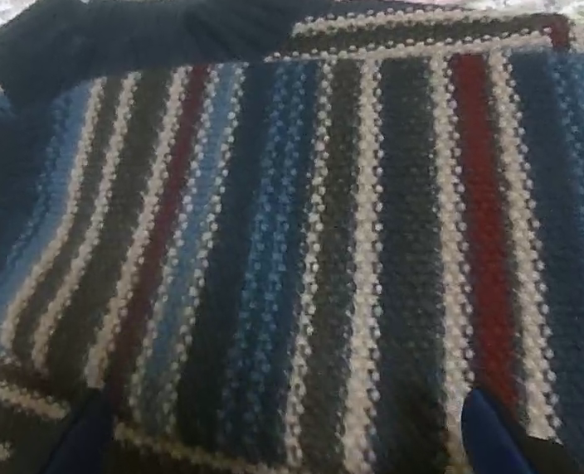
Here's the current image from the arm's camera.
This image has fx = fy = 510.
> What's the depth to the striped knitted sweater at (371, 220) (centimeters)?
16.2 centimeters
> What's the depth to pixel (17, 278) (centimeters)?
18.8 centimeters
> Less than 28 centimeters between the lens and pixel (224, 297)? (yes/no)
Yes
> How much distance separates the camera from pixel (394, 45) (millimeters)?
190 millimeters
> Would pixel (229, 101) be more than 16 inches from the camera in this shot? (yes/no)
No
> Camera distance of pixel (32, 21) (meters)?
0.250 meters
